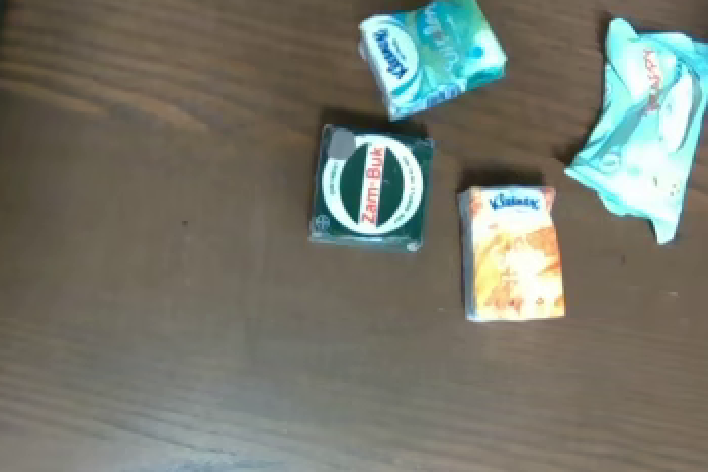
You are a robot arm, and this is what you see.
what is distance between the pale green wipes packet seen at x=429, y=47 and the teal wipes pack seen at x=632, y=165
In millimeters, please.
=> 136 millimeters
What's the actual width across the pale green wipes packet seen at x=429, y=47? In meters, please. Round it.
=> 0.07 meters
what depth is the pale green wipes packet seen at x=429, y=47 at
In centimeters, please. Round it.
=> 36 centimeters
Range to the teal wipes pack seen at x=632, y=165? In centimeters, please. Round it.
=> 38 centimeters
